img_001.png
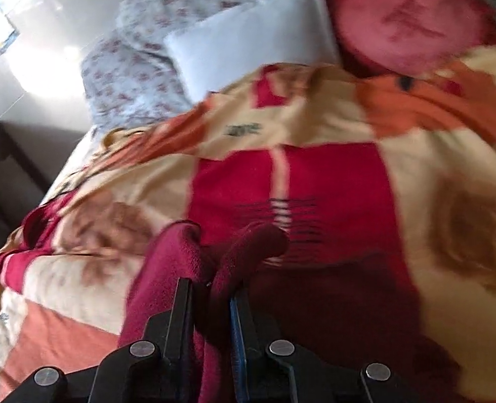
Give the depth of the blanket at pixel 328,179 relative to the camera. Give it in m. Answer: 0.344
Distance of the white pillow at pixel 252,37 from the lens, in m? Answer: 0.626
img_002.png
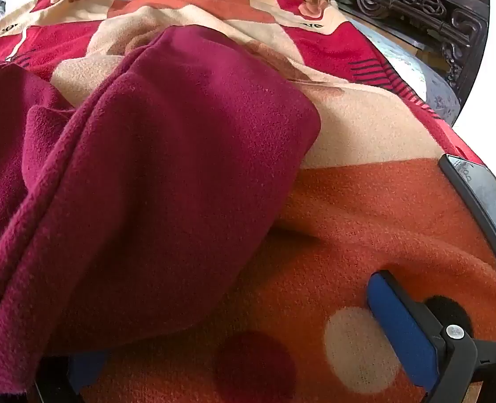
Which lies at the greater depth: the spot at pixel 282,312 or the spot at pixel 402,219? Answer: spot at pixel 402,219
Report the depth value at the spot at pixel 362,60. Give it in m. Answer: 0.294
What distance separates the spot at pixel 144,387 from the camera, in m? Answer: 0.072
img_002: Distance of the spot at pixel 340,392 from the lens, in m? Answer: 0.075
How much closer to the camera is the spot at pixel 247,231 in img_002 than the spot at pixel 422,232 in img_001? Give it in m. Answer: 0.169
